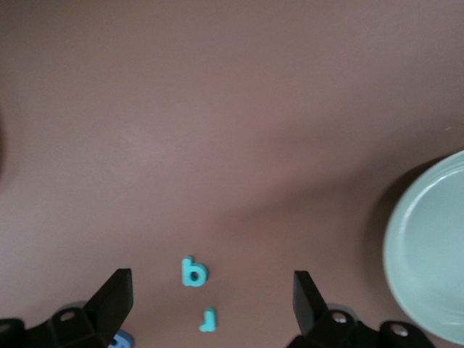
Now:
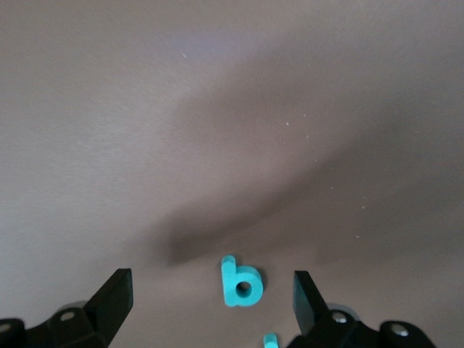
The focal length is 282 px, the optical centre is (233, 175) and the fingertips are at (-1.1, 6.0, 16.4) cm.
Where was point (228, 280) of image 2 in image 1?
[185, 269]
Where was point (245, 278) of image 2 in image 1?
[195, 269]
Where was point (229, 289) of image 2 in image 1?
[185, 275]
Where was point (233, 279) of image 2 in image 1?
[189, 269]
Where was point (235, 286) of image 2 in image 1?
[189, 274]
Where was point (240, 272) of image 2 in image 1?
[193, 265]
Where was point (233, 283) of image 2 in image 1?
[188, 272]
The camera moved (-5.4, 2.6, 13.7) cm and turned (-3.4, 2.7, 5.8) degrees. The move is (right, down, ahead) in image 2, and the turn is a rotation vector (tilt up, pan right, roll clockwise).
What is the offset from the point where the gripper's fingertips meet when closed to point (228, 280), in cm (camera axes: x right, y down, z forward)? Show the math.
Match in image 1: (185, 269)
Lens distortion: small
With the camera's turn undone = (185, 269) rotated by (3.4, -2.7, -5.8) degrees = (181, 256)
Parallax in x = 181 - 228 = -47 px
Pixels from centre = 181 - 233 = -52 px
Depth = (focal length * move right - pixels from centre * move ahead) / parallax = (282 * (-5.4) - (-52) * 13.7) / (-47) = (-1522.8 - (-712.4)) / (-47) = -810.4 / (-47) = 17.2 cm
Right of the camera = (x - centre x) * depth / focal length = (228 - 233) * 17.2 / 282 = -0.3 cm
Down from the camera = (y - centre y) * depth / focal length = (280 - 175) * 17.2 / 282 = 6.4 cm
Offset = (right, down, depth) - fingertips = (-0.3, 6.4, 17.2) - (-1.1, 6.0, 16.4) = (0.8, 0.4, 0.8) cm
Between the fingers? maybe
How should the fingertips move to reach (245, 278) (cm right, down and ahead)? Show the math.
Match in image 1: (195, 269)
Lens distortion: small
With the camera's turn undone = (195, 269) rotated by (3.4, -2.7, -5.8) degrees = (191, 255)
Parallax in x = 191 - 245 = -54 px
Pixels from centre = 191 - 233 = -42 px
Depth = (focal length * move right - pixels from centre * move ahead) / parallax = (282 * (-5.4) - (-42) * 13.7) / (-54) = (-1522.8 - (-575.4)) / (-54) = -947.4 / (-54) = 17.5 cm
Right of the camera = (x - centre x) * depth / focal length = (245 - 233) * 17.5 / 282 = 0.7 cm
Down from the camera = (y - centre y) * depth / focal length = (278 - 175) * 17.5 / 282 = 6.4 cm
Offset = (right, down, depth) - fingertips = (0.7, 6.4, 17.5) - (-1.1, 6.0, 16.4) = (1.8, 0.4, 1.1) cm
Between the fingers? maybe
